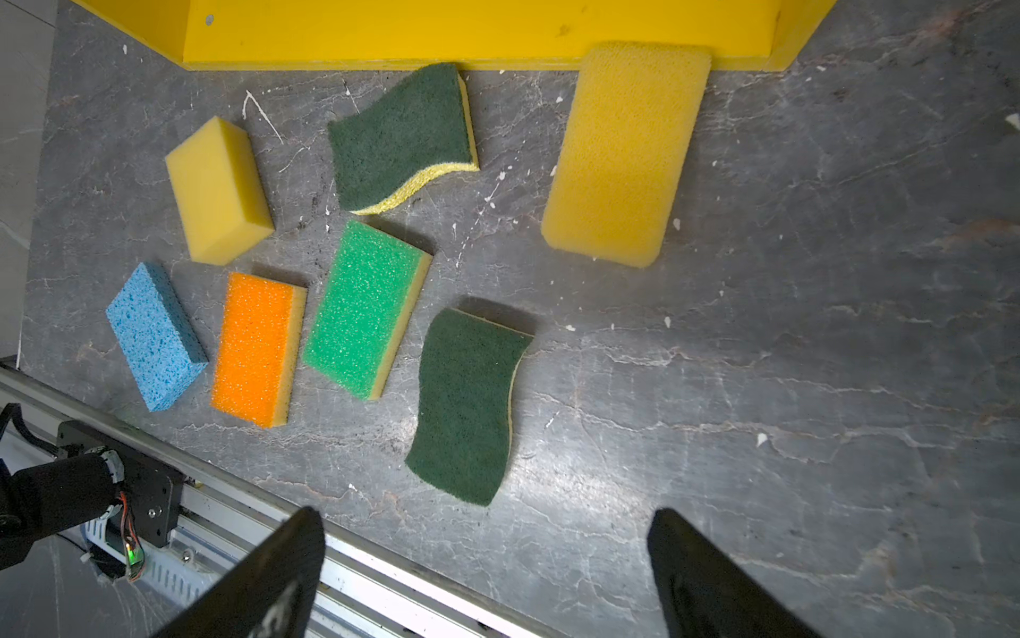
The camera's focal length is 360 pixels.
**Question:** Which of the two, the orange sponge at column 256, row 360 or the light blue foam sponge at column 146, row 317, is further from the camera?
**Answer:** the light blue foam sponge

**Question:** open gripper how much for the yellow sponge at column 639, row 94?
**Answer:** 0.068 m

**Question:** Along whichever side is longest, how long is the bright green sponge at column 377, row 275?
**Answer:** 0.112 m

**Question:** Set the gripper width for the bright green sponge at column 377, row 275: how wide is it?
**Answer:** 0.069 m

